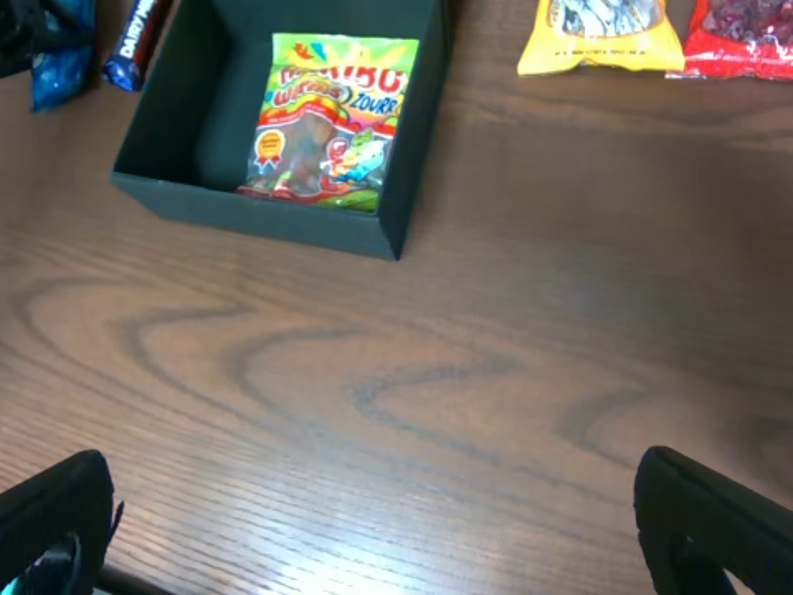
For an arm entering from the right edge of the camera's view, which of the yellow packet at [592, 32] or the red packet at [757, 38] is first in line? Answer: the red packet
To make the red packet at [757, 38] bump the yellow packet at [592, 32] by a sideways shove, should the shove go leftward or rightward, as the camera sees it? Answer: leftward
